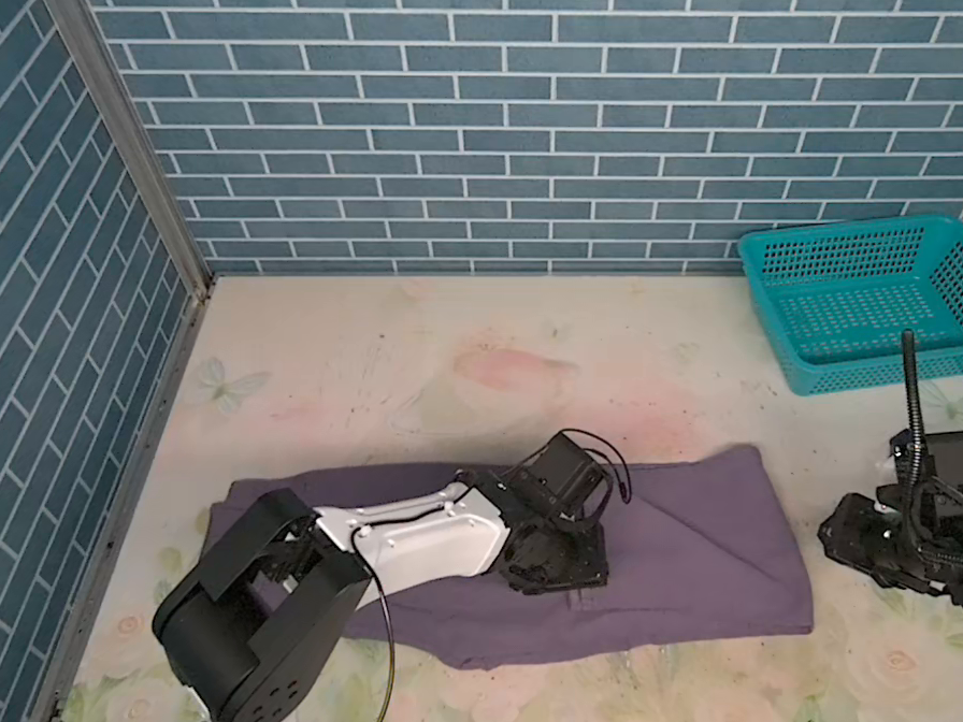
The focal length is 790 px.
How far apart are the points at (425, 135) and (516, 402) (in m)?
0.383
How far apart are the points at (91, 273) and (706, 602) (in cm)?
84.4
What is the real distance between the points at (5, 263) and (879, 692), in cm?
102.9
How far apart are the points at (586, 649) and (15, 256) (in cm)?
74.5
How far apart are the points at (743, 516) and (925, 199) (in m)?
0.574
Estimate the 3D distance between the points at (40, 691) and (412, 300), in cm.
66.8
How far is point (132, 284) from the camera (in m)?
1.103
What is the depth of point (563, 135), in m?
1.070
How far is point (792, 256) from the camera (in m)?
1.180
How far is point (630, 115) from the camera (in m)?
1.048
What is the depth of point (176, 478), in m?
1.011
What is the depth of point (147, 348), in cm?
113.3
